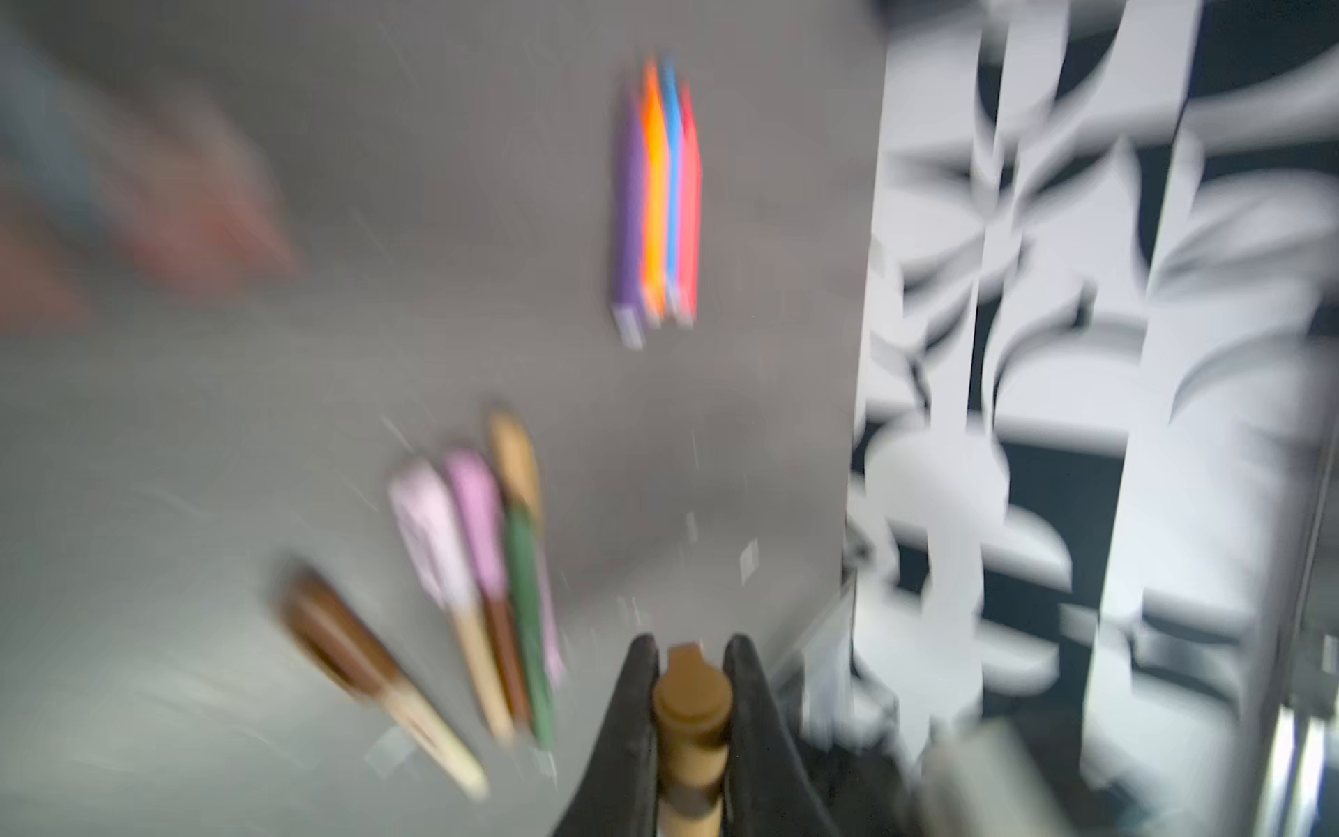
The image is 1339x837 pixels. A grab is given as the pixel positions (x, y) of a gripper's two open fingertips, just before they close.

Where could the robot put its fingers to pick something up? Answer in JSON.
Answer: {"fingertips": [[431, 651], [546, 578]]}

